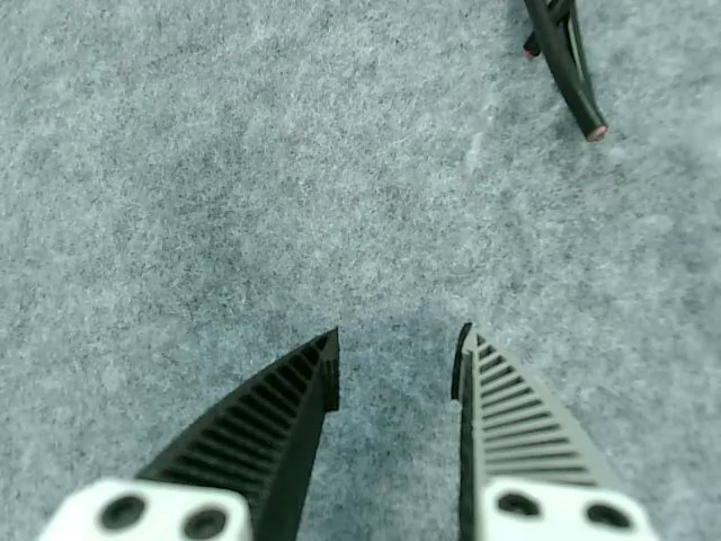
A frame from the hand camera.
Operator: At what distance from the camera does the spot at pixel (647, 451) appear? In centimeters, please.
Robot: I'd estimate 11.9 cm.
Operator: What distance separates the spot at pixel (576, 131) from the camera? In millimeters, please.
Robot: 134 mm or so.
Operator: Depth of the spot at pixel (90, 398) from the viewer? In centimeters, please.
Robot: 18.0 cm, roughly.
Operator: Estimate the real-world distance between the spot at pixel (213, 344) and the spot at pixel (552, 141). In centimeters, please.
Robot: It comes to 11.8 cm.
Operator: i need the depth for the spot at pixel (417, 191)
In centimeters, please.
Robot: I'd estimate 14.7 cm.
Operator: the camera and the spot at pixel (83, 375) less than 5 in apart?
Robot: No
